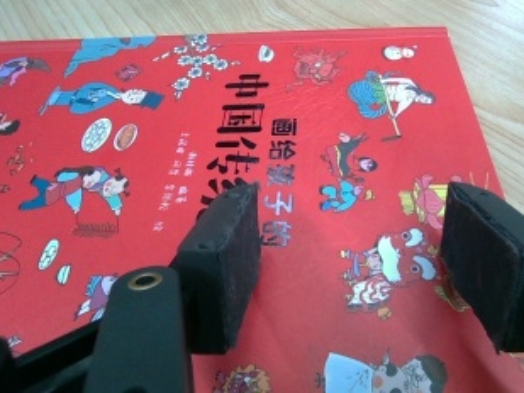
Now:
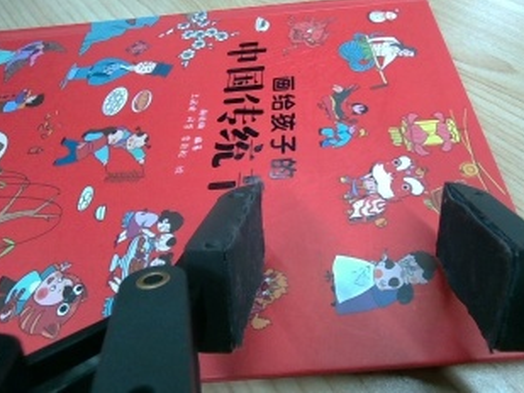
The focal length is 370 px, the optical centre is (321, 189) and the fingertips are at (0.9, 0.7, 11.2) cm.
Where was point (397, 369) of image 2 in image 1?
out of view
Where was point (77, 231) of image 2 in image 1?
[33, 296]
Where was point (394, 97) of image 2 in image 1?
[407, 153]
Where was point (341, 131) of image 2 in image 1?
[345, 191]
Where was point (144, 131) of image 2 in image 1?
[125, 174]
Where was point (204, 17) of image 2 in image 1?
[204, 41]
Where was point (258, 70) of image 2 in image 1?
[257, 108]
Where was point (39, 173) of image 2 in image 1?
[1, 218]
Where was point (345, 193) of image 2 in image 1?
[344, 272]
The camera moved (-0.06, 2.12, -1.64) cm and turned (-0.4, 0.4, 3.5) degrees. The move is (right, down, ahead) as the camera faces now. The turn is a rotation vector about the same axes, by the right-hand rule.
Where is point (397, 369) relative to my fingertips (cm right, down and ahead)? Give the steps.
In image 1: out of view, so can't triangulate
Estimated depth ≈ 10.0 cm
Right of the camera = (x - centre x) * depth / focal length = (397 - 321) * 10.0 / 370 = 2.1 cm
Down from the camera = (y - centre y) * depth / focal length = (369 - 189) * 10.0 / 370 = 4.9 cm
From the fingertips = (right, down, depth) - fingertips = (2.1, 4.9, 10.0) - (0.9, 0.7, 11.2) = (1.2, 4.2, -1.2) cm
Would closing now pinch that exact spot? no
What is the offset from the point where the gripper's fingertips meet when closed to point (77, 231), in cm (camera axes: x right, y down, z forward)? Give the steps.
In image 1: (33, 296)
Lens distortion: small
Corrected for the turn = (33, 296) rotated by (0.4, -0.4, -3.5) degrees = (36, 311)
Disparity in y = 311 - 231 = 80 px
Pixels from centre = 311 - 189 = 122 px
Depth = (focal length * move down - pixels from centre * move ahead) / disparity = (370 * 2.12 - 122 * (-1.64)) / 80 = (784.4 - (-200.08)) / 80 = 984.48 / 80 = 12.3 cm
Right of the camera = (x - centre x) * depth / focal length = (77 - 321) * 12.3 / 370 = -8.1 cm
Down from the camera = (y - centre y) * depth / focal length = (231 - 189) * 12.3 / 370 = 1.4 cm
From the fingertips = (right, down, depth) - fingertips = (-8.1, 1.4, 12.3) - (0.9, 0.7, 11.2) = (-9.0, 0.7, 1.1) cm
Would closing now pinch that exact spot? no
